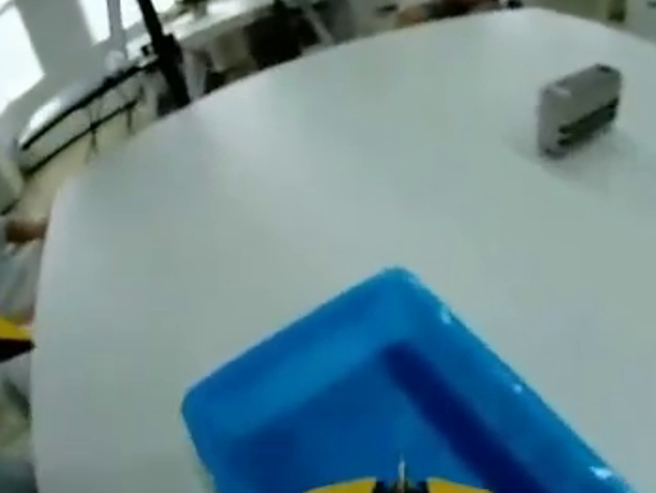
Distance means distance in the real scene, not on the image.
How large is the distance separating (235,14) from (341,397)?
2072 millimetres

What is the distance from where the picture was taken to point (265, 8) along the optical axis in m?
1.743

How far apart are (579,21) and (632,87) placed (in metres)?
0.458

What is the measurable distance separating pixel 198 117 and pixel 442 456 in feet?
1.875

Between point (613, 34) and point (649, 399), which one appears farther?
point (613, 34)

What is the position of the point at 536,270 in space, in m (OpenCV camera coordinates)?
(0.134, 0.013, 0.232)

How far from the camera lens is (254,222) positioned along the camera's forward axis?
33.4cm

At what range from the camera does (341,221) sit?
310 millimetres

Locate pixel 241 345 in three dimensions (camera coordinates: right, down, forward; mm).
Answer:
(-56, 61, 245)

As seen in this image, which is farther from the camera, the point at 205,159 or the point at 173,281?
the point at 205,159

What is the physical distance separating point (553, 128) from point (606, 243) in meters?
0.118

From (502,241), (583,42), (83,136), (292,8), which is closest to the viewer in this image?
(502,241)

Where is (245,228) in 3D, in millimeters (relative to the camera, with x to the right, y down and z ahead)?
(-70, -16, 332)

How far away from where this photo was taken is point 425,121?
403 mm

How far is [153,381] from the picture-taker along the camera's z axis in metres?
0.241

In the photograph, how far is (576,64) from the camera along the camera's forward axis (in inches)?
19.09

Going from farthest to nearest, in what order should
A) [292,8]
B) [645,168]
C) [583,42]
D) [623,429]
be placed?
[292,8] → [583,42] → [645,168] → [623,429]

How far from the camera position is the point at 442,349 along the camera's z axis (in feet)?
0.570

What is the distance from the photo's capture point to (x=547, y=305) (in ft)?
0.693

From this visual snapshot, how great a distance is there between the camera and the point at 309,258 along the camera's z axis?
0.288m

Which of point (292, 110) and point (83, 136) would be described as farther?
point (83, 136)

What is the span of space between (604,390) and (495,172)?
8.16 inches

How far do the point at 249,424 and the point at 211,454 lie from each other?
0.150ft
